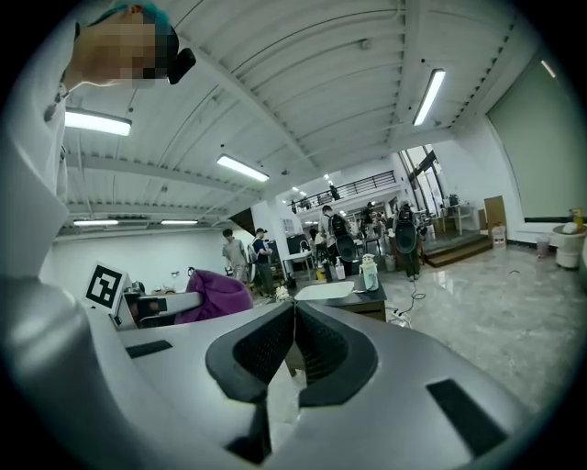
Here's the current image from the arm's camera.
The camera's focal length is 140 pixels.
(1) What's the range from the camera to the cloth at column 213, row 294 (m)? Use a full sentence.
Solution: The range from the camera to the cloth at column 213, row 294 is 0.19 metres.
(2) depth check: point column 286, row 134 vs the cabinet at column 353, row 298, which is farther
Use a full sentence.
Solution: Out of point column 286, row 134 and the cabinet at column 353, row 298, the one further from the camera is point column 286, row 134.
(3) What's the range from the camera to point column 239, row 116 (m)? Tell me briefly.
Solution: Point column 239, row 116 is at a depth of 1.41 metres.
(4) Quick check: how far is the cabinet at column 353, row 298 from point column 286, row 134 (m)? Use a full sentence.
Solution: Measured in 3D, the distance from the cabinet at column 353, row 298 to point column 286, row 134 is 2.21 metres.
